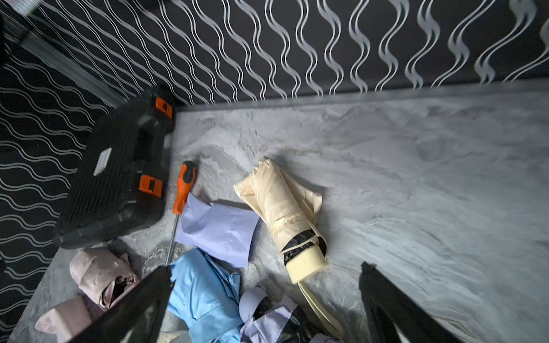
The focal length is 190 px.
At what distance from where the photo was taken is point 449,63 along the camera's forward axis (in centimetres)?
28.7

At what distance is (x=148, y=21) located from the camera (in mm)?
390

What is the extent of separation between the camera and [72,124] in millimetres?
608

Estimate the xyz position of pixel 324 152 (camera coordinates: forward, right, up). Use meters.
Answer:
(0.337, 0.103, 0.026)

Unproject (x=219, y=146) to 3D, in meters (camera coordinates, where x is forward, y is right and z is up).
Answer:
(0.447, -0.109, 0.047)

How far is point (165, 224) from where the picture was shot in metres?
0.417

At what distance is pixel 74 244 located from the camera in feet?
1.425

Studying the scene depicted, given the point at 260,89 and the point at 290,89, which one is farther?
the point at 260,89

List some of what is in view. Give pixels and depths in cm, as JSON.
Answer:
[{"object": "cream umbrella", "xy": [285, 214], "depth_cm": 26.4}]

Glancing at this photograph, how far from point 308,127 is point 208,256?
0.284 m

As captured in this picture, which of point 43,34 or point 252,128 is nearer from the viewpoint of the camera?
point 252,128

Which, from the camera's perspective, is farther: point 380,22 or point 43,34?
point 43,34

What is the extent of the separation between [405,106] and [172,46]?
0.477m

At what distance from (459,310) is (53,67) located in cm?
99.6

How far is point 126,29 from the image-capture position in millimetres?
423

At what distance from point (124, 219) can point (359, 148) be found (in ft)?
1.453

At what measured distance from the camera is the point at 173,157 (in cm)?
49.7

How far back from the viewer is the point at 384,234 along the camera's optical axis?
25.4 cm
